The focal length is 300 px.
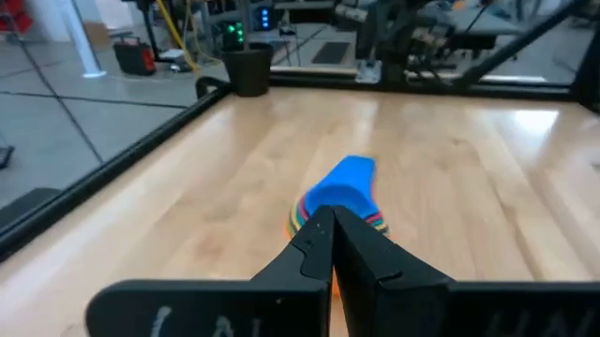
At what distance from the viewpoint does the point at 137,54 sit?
3785 mm

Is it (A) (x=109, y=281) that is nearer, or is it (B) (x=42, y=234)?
(A) (x=109, y=281)

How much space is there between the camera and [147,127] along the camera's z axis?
262.8 cm

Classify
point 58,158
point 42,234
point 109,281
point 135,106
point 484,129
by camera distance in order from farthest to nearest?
point 135,106 > point 58,158 > point 484,129 > point 42,234 > point 109,281

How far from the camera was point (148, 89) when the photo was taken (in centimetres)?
350.6

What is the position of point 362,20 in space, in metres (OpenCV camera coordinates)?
(0.092, -0.233, 0.466)

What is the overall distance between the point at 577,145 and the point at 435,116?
212 millimetres

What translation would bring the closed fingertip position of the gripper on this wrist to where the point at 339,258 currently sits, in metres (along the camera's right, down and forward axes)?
(0.001, 0.006, -0.022)

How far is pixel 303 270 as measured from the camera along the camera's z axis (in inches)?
2.47

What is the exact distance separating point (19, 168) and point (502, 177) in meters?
2.841

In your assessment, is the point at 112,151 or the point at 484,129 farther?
the point at 112,151

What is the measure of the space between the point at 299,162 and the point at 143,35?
203.02 inches

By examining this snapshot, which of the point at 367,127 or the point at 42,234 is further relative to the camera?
the point at 367,127

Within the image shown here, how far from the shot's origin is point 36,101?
3245 millimetres

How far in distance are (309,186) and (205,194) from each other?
0.133m

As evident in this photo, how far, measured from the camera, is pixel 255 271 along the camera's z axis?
0.285 meters

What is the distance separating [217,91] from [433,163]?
477 millimetres

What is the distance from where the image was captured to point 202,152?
1.575 feet

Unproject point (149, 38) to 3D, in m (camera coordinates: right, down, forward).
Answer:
(-2.086, -1.812, 4.111)

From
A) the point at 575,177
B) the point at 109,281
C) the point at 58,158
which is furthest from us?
the point at 58,158

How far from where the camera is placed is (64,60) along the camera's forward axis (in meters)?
4.692

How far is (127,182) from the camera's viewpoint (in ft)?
1.363

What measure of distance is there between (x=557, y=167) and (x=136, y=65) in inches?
176.18

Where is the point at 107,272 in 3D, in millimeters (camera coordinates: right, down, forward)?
(-186, 97, 287)

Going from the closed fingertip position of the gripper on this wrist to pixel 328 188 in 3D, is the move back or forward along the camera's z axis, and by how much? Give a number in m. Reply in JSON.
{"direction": "forward", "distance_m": 0.157}

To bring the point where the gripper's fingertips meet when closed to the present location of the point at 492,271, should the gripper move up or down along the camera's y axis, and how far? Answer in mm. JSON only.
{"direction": "down", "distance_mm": 72}

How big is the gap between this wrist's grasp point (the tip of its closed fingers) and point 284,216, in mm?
243
